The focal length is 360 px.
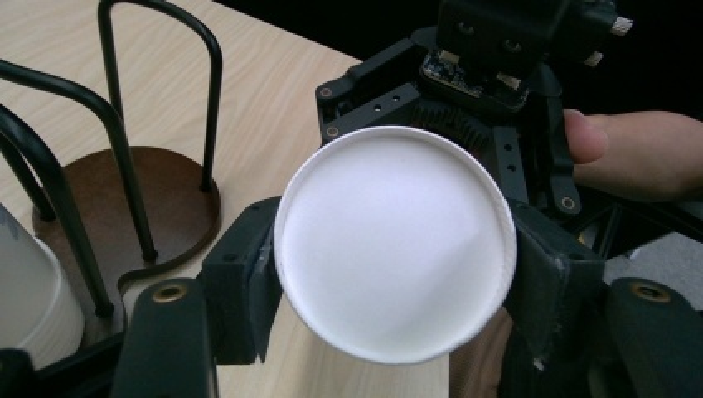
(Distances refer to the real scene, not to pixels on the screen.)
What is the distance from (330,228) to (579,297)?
0.052 meters

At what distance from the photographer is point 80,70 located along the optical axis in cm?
32.1

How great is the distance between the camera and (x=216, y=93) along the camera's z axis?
0.207 meters

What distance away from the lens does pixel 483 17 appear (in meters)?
0.142

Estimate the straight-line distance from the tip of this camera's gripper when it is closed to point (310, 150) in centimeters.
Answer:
24.0

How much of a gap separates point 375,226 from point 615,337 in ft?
0.159

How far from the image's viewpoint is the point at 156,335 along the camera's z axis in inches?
2.21

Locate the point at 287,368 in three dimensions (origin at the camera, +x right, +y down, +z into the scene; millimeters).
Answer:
(-38, 99, 210)

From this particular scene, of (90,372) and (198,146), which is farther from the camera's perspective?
(198,146)

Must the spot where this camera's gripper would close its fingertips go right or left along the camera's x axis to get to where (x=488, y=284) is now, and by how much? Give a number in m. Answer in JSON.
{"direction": "right", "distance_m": 0.020}

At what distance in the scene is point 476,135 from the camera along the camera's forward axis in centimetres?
15.7

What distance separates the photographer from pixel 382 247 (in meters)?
0.083

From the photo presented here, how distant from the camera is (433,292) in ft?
0.262

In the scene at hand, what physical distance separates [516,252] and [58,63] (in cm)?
40.4

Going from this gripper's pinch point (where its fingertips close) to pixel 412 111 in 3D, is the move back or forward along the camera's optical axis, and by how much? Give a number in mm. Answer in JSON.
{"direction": "forward", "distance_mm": 50}

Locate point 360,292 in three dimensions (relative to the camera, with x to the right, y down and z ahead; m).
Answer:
(0.002, 0.021, 0.081)

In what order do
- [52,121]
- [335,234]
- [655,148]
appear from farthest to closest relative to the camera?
1. [655,148]
2. [52,121]
3. [335,234]

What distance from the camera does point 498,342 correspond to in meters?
0.336

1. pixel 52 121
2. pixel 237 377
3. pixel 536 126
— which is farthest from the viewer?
pixel 52 121

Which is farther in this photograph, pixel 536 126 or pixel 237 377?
pixel 237 377

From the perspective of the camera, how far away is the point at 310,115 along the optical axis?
14.94 inches

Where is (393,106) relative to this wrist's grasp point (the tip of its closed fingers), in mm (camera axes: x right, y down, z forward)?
(9, -48, 44)

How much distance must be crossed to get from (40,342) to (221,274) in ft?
0.434

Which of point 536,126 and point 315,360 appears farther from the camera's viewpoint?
point 315,360

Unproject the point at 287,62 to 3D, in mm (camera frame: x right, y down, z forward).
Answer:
(-78, -167, 437)

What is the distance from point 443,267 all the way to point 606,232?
4.716 ft

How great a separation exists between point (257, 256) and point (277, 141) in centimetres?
27.1
